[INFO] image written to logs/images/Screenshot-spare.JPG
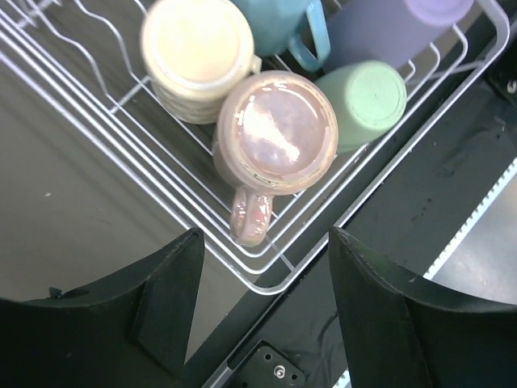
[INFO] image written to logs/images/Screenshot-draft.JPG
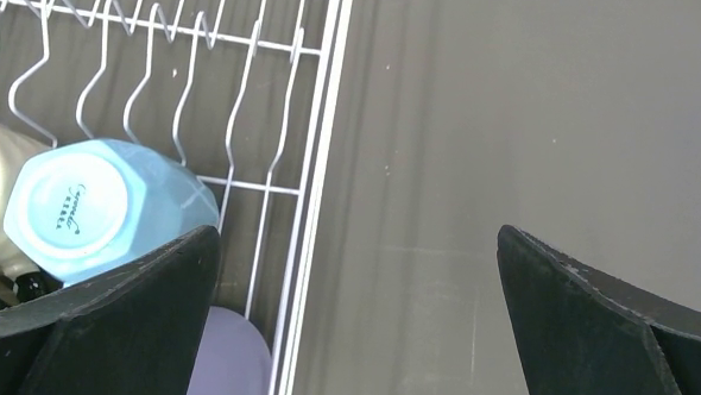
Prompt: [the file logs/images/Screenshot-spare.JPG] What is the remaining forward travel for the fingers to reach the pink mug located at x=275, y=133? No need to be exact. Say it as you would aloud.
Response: eighty-four millimetres

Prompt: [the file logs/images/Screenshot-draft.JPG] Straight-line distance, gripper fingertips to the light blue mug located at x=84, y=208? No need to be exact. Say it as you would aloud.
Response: one hundred thirty-eight millimetres

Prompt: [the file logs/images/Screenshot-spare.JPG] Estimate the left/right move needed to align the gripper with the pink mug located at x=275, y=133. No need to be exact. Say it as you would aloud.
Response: right six millimetres

